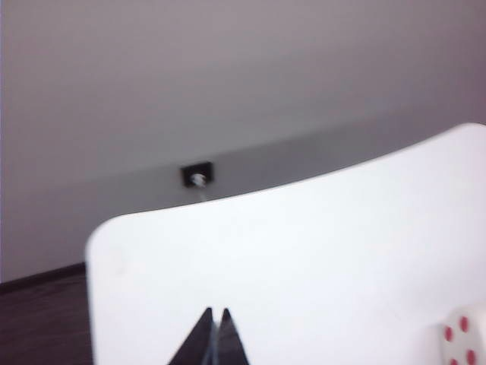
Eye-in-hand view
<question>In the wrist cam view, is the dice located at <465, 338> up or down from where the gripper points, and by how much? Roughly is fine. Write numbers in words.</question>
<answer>Twenty-two centimetres down</answer>
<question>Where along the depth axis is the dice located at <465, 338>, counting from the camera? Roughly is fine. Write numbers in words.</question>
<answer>Thirty-five centimetres</answer>
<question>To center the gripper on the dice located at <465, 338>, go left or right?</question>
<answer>Right</answer>
